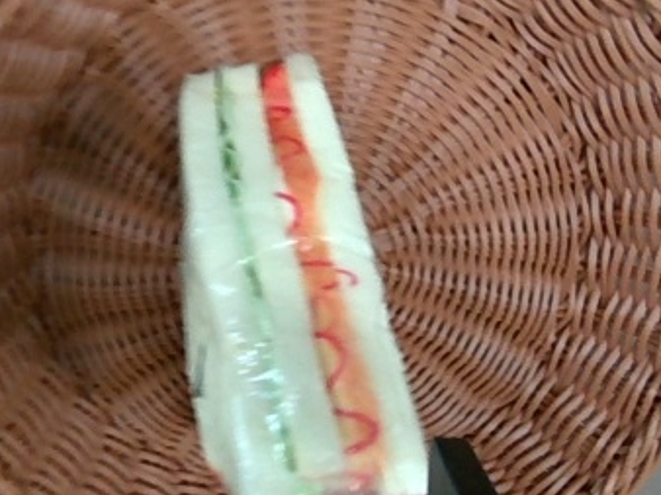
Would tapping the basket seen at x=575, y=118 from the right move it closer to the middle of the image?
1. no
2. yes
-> 2.
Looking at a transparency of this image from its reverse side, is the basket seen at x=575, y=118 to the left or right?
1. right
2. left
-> 2.
